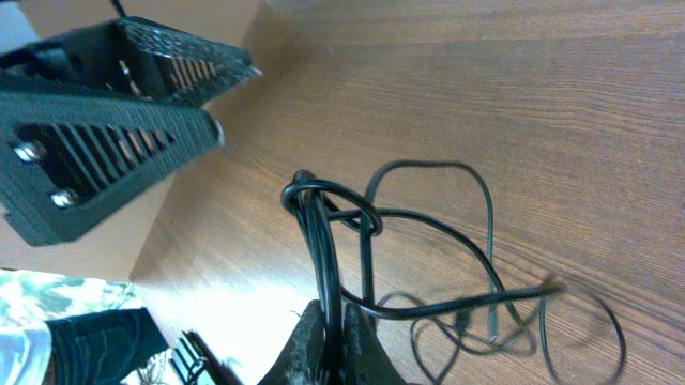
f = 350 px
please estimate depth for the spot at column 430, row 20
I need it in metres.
0.524 metres.
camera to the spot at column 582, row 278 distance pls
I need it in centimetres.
I'd say 30.6 centimetres.
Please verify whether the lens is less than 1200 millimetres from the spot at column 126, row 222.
Yes
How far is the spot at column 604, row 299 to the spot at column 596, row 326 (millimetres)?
Looks like 23 millimetres.
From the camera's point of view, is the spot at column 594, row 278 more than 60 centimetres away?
No
